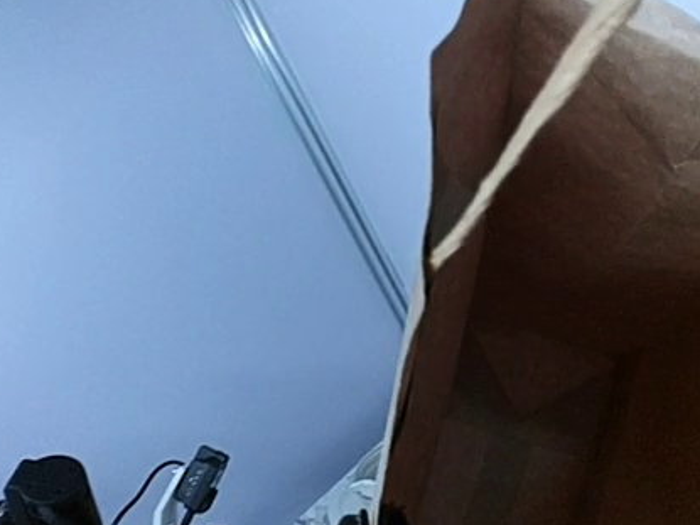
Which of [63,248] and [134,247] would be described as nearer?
[63,248]

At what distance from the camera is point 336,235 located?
994mm

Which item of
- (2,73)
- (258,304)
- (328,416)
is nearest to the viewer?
(2,73)

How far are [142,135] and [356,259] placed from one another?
42.1cm

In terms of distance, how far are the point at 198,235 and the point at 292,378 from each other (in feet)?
0.927

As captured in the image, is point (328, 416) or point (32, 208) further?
point (328, 416)

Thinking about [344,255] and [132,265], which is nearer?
[132,265]

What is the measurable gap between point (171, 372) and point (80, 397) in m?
0.144

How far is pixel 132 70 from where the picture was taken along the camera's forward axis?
0.789 meters

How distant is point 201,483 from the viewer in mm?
431

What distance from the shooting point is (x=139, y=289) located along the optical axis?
805 millimetres

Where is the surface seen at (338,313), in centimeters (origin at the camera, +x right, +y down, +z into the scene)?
(-2.0, 8.6, 99.5)

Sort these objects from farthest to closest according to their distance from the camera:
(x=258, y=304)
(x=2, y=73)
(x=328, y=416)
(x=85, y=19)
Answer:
(x=328, y=416), (x=258, y=304), (x=85, y=19), (x=2, y=73)

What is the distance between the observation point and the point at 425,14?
63.0cm

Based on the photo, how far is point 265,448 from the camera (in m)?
0.920

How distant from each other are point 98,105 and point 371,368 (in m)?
0.637

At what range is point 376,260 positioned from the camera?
101.6 centimetres

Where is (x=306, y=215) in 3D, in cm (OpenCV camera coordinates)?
(-7.2, -7.8, 95.8)

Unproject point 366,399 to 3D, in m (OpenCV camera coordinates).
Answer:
(0.030, 0.246, 1.031)

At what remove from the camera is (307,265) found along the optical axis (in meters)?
0.962

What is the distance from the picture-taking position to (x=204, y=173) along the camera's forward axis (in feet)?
2.818

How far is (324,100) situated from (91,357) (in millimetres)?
518

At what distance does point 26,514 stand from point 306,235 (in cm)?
65.0
